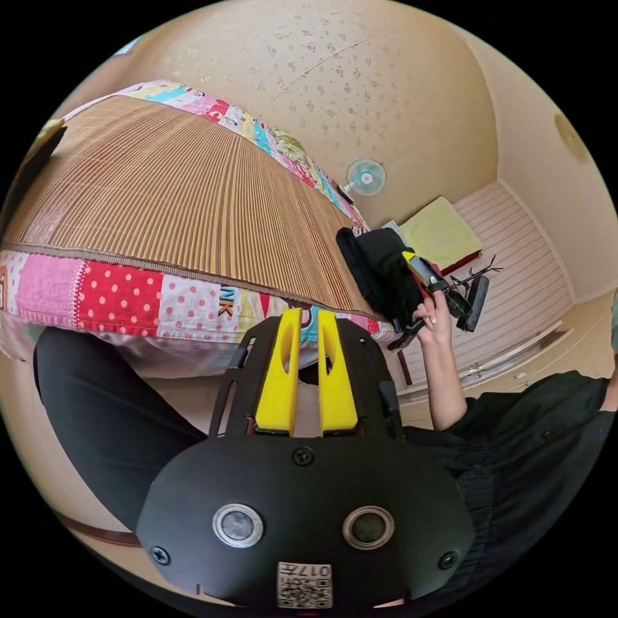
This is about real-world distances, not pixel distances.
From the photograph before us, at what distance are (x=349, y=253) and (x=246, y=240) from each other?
52.6 cm

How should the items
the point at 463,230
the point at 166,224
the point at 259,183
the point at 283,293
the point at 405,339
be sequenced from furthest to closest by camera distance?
the point at 463,230 > the point at 405,339 > the point at 259,183 > the point at 283,293 > the point at 166,224

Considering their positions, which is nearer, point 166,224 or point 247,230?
point 166,224

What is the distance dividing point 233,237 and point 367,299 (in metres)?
0.589

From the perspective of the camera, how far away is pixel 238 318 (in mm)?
303

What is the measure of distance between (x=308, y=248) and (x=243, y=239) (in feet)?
0.885

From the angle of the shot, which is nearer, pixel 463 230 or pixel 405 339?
pixel 405 339

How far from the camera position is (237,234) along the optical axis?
0.351 m

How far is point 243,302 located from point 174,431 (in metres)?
0.232

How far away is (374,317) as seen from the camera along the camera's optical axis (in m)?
0.759

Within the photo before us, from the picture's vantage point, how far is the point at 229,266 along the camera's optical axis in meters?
0.304

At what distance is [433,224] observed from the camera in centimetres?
226.6

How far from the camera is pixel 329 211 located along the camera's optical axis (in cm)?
100.0

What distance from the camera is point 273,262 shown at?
40.3 centimetres

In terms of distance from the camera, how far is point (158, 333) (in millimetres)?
205

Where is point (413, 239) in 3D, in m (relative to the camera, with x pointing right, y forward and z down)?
(1.608, 2.494, -1.227)

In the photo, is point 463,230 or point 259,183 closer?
point 259,183

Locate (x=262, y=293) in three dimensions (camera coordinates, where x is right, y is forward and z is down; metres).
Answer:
(-0.097, 0.344, -0.043)

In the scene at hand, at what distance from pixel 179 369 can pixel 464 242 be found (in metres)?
3.213

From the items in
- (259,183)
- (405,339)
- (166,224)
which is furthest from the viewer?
(405,339)

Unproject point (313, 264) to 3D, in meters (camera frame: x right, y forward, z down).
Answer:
(0.001, 0.555, -0.162)

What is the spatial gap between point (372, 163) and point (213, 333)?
2.091 metres

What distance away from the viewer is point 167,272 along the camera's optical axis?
0.212m
